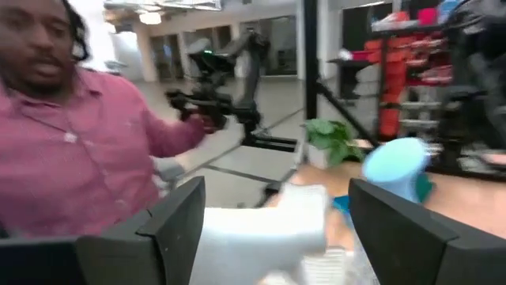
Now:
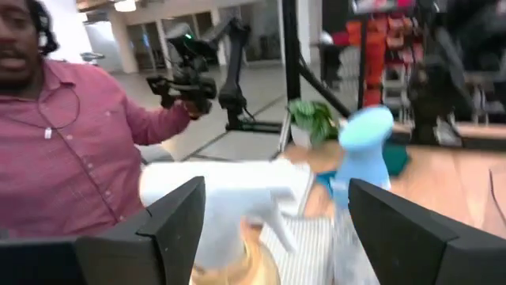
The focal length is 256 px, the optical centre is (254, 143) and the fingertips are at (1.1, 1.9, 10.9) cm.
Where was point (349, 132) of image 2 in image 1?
[376, 161]
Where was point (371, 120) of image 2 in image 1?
[401, 151]
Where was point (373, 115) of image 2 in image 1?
[404, 146]
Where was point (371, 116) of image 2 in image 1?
[401, 147]
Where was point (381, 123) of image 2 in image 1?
[413, 156]
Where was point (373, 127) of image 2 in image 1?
[404, 159]
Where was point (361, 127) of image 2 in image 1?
[391, 158]
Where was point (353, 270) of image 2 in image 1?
out of view
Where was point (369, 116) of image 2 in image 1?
[400, 147]
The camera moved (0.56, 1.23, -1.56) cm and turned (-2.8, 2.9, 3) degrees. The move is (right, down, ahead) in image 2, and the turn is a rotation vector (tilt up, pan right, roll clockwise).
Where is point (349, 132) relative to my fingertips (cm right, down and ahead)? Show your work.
Same point in image 1: (376, 161)
Lens distortion: small
Without the rotation = (376, 161) rotated by (2.8, -2.9, -3) degrees = (361, 142)
Disparity in x = 361 - 349 = 12 px
Pixels from centre = 361 - 254 = 107 px
Depth = (focal length * move right - pixels from centre * move ahead) / disparity = (256 * 0.56 - 107 * (-1.56)) / 12 = (143.36 - (-166.92)) / 12 = 310.28 / 12 = 25.9 cm
Right of the camera = (x - centre x) * depth / focal length = (349 - 254) * 25.9 / 256 = 9.6 cm
Down from the camera = (y - centre y) * depth / focal length = (132 - 143) * 25.9 / 256 = -1.1 cm
Offset = (right, down, depth) - fingertips = (9.6, -1.1, 25.9) - (1.1, 1.9, 10.9) = (8.5, -3.0, 15.0) cm
Is that point where the fingertips would close? no
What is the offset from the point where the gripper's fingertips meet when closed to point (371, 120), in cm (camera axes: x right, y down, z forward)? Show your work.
Same point in image 1: (401, 151)
Lens distortion: small, but the shift is too small to rely on once the turn is undone
Estimated depth ~ 26.0 cm
Right of the camera = (x - centre x) * depth / focal length = (371 - 254) * 26.0 / 256 = 11.9 cm
Down from the camera = (y - centre y) * depth / focal length = (120 - 143) * 26.0 / 256 = -2.3 cm
Offset = (right, down, depth) - fingertips = (11.9, -2.3, 26.0) - (1.1, 1.9, 10.9) = (10.8, -4.2, 15.1) cm
Is that point where the fingertips would close? no
